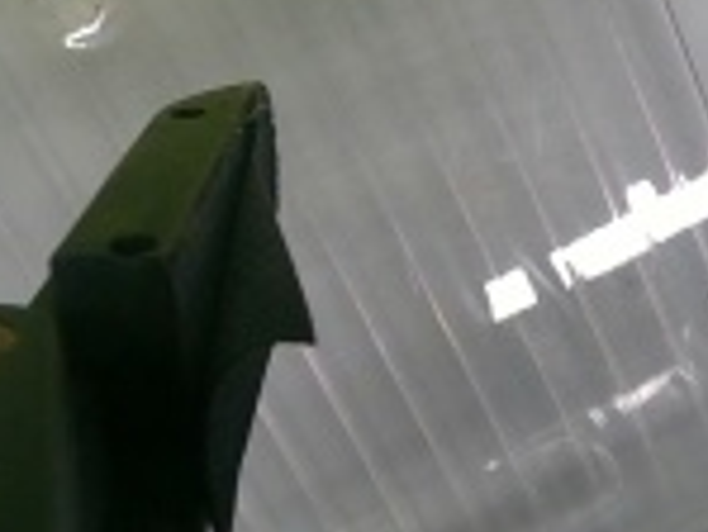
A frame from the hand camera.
1. Need depth of point x=520, y=448 from the camera. Measure in centimetres. Round it.
approx. 17 cm
2. How far does point x=529, y=520 lie from the point of view of this shot, in centimetres? Round it.
approx. 17 cm
3. the depth at point x=187, y=121, in centimetres? Round it.
approx. 10 cm
4. Roughly how far is point x=520, y=448 from point x=658, y=187 in the actual scene, in centimetres? Round it.
approx. 5 cm
5. What's the distance to point x=577, y=225 from the camera position, in centimetres? Round it.
approx. 16 cm
6. Point x=634, y=472 — depth, in centimetres? Round it.
approx. 17 cm
